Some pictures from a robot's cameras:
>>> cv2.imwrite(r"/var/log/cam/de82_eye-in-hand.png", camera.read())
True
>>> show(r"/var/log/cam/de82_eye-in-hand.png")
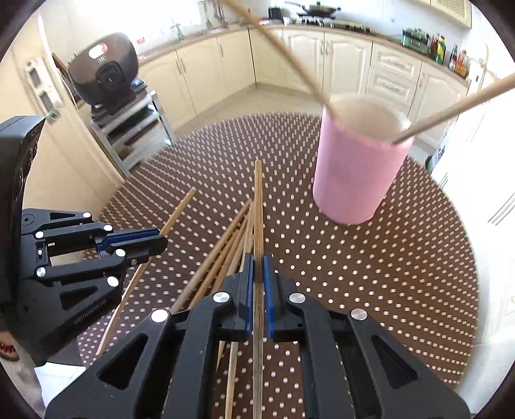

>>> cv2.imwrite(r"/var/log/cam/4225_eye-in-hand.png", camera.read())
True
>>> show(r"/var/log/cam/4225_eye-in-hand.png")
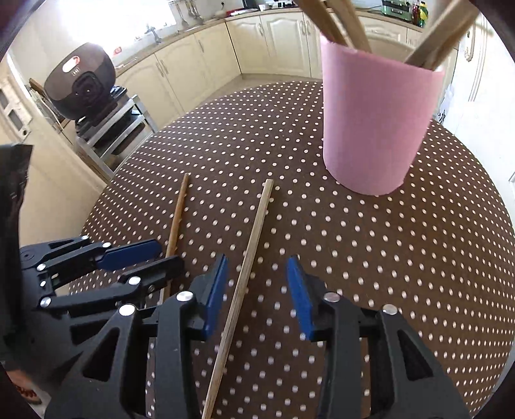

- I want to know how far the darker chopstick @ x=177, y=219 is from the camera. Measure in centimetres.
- Approximately 16.5cm
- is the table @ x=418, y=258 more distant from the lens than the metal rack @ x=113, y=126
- No
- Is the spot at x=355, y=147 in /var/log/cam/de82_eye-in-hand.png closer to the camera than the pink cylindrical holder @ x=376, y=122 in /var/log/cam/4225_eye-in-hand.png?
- No
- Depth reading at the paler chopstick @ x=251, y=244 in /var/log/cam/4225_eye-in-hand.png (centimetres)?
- Approximately 13.6cm
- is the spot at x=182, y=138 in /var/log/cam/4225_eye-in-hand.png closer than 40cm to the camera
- Yes
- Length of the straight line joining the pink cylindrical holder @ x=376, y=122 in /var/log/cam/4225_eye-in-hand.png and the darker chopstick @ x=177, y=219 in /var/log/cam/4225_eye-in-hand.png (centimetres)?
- Approximately 16.6cm
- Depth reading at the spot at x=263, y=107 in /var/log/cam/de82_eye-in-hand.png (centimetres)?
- Approximately 158.7cm
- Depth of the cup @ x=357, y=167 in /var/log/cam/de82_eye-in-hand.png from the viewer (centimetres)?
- Approximately 13.9cm
